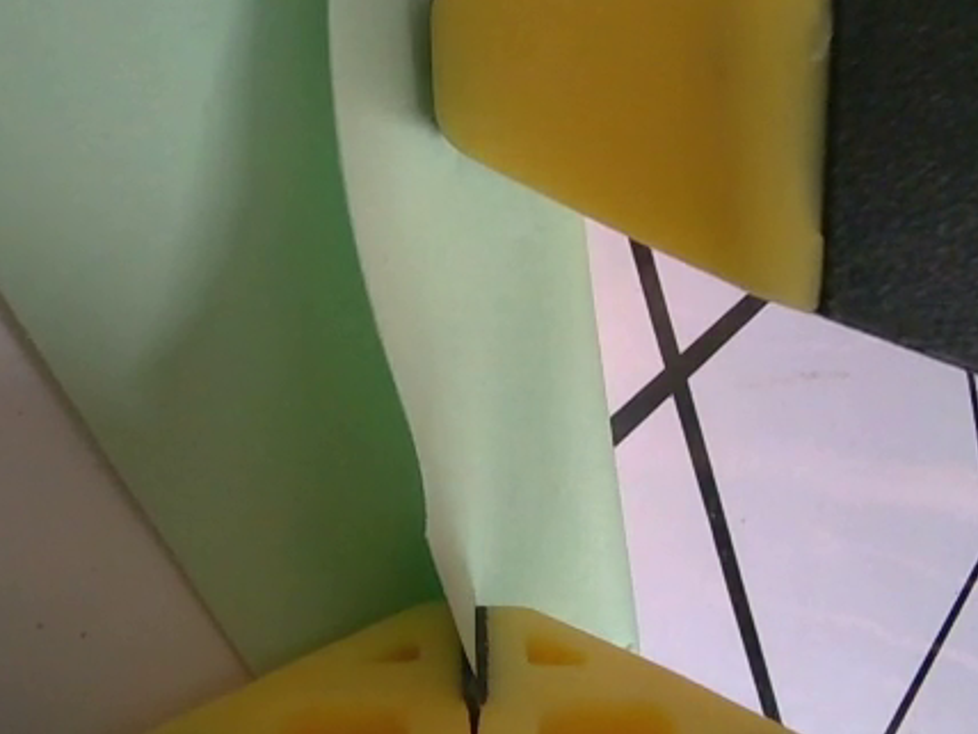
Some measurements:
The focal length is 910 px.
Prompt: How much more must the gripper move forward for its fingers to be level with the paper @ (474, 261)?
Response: It's 0.021 metres.

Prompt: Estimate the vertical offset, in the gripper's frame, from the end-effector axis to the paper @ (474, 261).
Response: Go 0.035 metres up.

